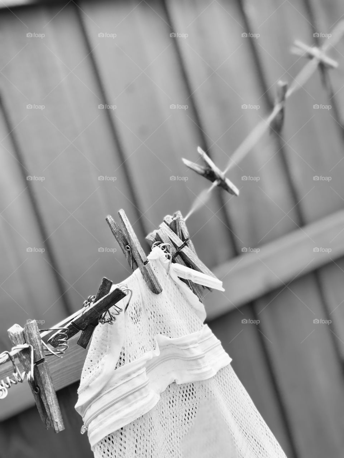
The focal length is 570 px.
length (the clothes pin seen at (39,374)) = 0.07 m
